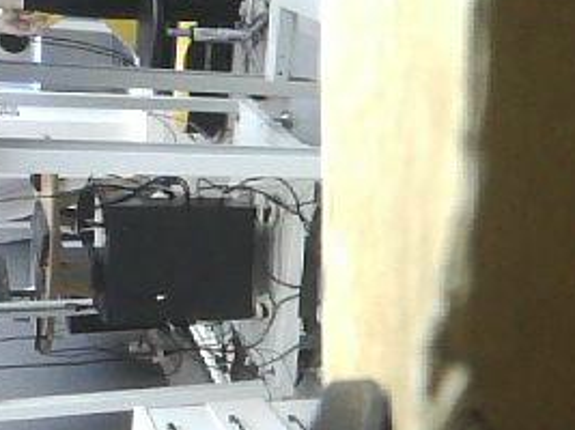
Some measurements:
Depth reading at point (x=59, y=125) in centimeters?
About 391 cm from the camera.
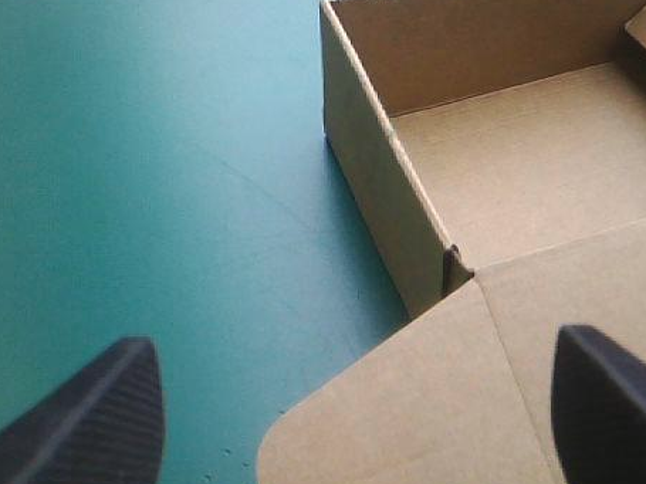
Depth reading at point (x=616, y=234) in centimeters?
About 28 cm from the camera.
